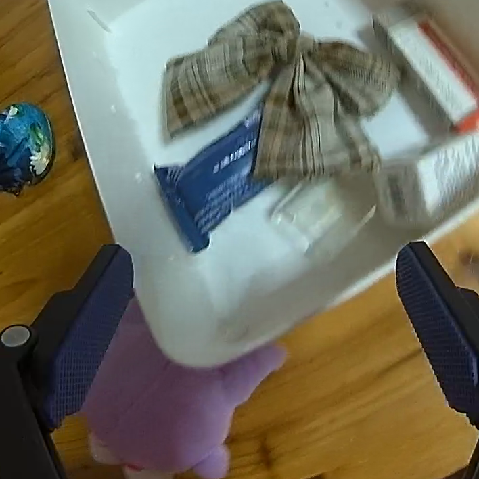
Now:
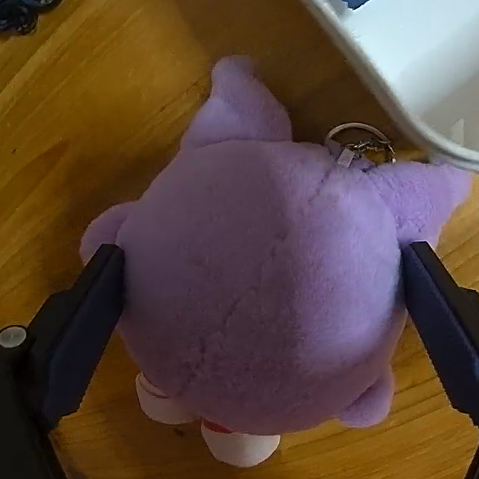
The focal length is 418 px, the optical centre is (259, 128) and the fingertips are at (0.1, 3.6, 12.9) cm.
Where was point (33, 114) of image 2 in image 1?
[16, 253]
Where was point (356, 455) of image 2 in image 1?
out of view
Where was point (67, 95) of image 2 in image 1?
[40, 249]
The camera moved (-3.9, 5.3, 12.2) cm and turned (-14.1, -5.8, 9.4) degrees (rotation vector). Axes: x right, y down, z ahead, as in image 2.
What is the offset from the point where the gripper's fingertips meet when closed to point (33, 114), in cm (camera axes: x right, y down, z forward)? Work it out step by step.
Same point in image 1: (16, 253)
Lens distortion: too large to triangulate
Depth by eye: about 21.3 cm
Right of the camera: about -12.9 cm
Down from the camera: about -0.8 cm
From the fingertips = (right, down, depth) - fingertips = (-12.9, -0.8, 21.3) - (0.1, 3.6, 12.9) = (-13.0, -4.4, 8.4) cm
Between the fingers? no
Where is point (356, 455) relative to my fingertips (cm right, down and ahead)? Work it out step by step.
Same point in image 1: out of view, so can't triangulate
Depth by eye: about 15.4 cm
Right of the camera: about 4.8 cm
Down from the camera: about 16.1 cm
From the fingertips = (right, down, depth) - fingertips = (4.8, 16.1, 15.4) - (0.1, 3.6, 12.9) = (4.7, 12.5, 2.5) cm
Between the fingers? no
